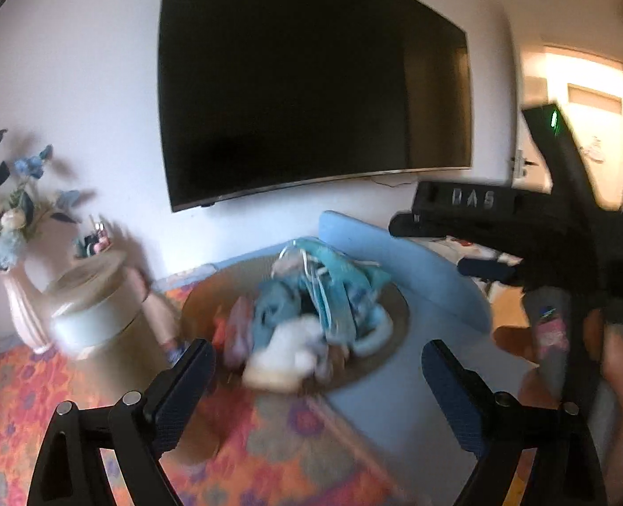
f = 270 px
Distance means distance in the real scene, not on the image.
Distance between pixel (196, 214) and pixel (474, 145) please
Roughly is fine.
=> ~44 inches
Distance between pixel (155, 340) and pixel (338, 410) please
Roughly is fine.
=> ~8 inches
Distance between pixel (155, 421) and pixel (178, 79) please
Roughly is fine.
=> ~18 inches
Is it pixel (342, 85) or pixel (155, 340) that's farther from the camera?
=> Pixel (342, 85) is farther.
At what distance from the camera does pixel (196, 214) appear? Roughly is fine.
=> I'd estimate 21 inches.
